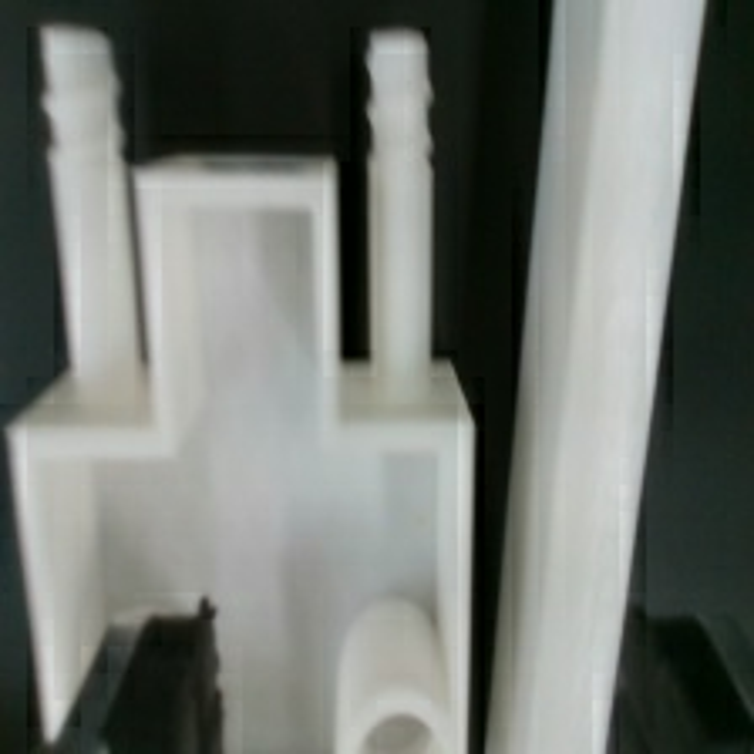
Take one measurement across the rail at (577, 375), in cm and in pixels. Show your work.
Actual size: about 3.3 cm
Opposite edges: (523, 370), (653, 382)
Apparent size = sqrt((653 - 523)^2 + (382 - 370)^2) = 131 px
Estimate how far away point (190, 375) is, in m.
0.134
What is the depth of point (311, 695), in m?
0.162
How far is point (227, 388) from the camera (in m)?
0.143
